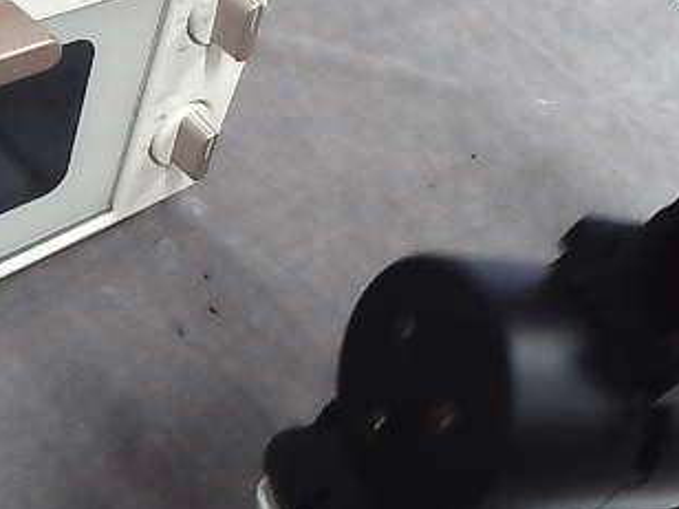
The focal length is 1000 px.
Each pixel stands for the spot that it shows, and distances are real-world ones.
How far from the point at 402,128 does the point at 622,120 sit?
206mm

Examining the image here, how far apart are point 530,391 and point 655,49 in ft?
2.41

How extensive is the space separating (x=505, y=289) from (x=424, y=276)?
0.02 meters

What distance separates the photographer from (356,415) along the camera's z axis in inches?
10.31

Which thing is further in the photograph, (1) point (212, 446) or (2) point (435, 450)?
(1) point (212, 446)

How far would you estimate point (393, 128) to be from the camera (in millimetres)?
685

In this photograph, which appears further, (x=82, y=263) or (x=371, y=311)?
(x=82, y=263)

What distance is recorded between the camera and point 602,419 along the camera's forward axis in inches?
8.95

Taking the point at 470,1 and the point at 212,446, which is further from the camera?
the point at 470,1

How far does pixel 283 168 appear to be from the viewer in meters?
0.62

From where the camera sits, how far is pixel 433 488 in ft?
0.78

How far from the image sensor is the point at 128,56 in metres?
0.41

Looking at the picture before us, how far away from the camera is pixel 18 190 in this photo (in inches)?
17.33

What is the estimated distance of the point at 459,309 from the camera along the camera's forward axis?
0.23 meters

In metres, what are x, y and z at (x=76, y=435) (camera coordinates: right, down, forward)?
(-0.120, 0.082, 0.447)

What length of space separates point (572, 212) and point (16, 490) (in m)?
0.43

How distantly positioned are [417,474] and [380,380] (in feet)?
0.09

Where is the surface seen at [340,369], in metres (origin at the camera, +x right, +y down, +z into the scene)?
(0.000, 0.031, 0.270)

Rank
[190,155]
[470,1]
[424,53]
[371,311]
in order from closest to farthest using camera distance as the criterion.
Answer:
[371,311]
[190,155]
[424,53]
[470,1]

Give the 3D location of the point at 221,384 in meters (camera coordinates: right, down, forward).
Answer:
(-0.059, 0.065, 0.496)

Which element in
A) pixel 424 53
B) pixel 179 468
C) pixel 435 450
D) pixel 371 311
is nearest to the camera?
pixel 435 450

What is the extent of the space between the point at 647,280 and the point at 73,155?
282 mm

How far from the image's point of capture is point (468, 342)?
0.751 ft
